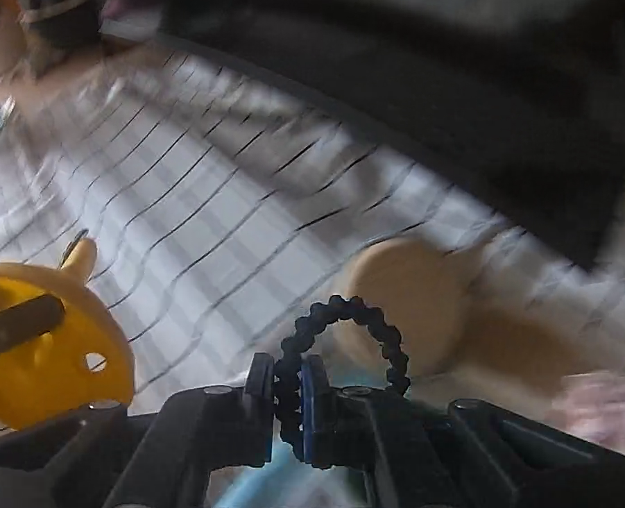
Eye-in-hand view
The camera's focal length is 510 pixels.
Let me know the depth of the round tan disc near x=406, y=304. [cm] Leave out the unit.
34.2
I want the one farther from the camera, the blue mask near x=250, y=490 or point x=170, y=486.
blue mask near x=250, y=490
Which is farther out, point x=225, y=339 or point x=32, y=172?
point x=32, y=172
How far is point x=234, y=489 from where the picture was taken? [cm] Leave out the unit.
32.8
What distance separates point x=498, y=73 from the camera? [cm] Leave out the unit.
26.7
